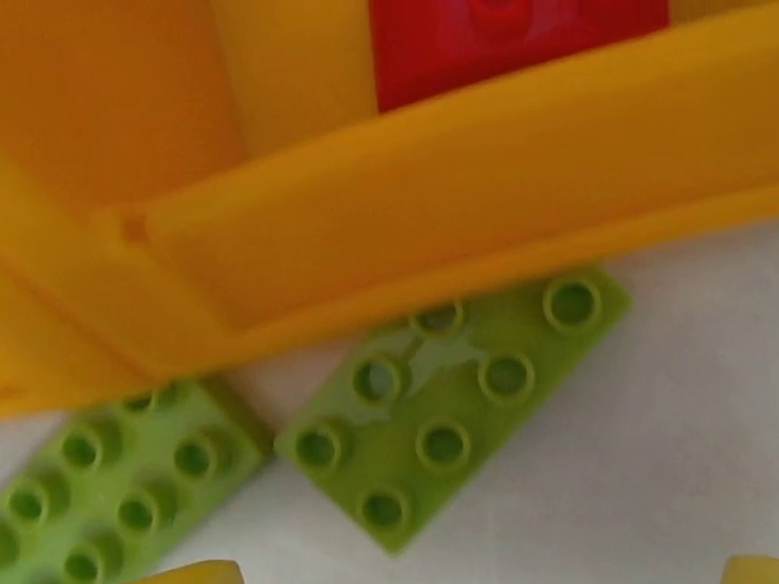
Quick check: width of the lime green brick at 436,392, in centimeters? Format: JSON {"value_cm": 2.8}
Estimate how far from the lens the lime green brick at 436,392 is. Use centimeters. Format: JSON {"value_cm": 10.7}
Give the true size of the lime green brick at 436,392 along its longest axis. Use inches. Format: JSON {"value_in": 2.1}
